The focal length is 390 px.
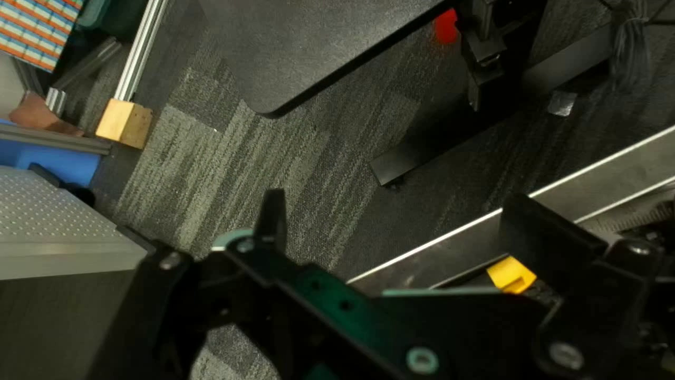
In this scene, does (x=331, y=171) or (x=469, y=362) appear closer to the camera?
(x=469, y=362)

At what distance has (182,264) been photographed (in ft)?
0.340

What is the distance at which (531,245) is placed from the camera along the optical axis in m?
0.137

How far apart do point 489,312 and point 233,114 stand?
4.601 ft

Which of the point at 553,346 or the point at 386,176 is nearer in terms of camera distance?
the point at 553,346

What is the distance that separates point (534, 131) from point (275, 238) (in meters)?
1.061

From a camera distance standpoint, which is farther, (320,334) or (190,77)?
(190,77)

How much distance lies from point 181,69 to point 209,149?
1.281ft

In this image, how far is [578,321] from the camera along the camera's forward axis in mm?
76

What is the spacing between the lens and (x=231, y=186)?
1339mm

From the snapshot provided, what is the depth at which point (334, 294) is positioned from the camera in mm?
85

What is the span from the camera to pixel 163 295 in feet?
0.302

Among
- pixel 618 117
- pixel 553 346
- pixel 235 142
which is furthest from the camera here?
pixel 235 142

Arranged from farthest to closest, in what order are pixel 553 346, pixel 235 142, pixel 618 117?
pixel 235 142 > pixel 618 117 > pixel 553 346

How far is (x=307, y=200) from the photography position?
123.0 centimetres

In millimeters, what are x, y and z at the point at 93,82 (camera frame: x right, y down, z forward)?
(-1066, -476, 1687)

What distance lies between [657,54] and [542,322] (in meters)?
1.201

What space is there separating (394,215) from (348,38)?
0.863m

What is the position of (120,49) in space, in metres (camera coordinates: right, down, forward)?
(-0.935, -0.613, 1.667)

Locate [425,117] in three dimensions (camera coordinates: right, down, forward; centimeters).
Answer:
(25.8, -21.7, 113.5)

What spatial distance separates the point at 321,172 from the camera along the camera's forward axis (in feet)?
4.025

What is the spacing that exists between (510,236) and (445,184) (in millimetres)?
961

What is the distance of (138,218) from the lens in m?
1.462
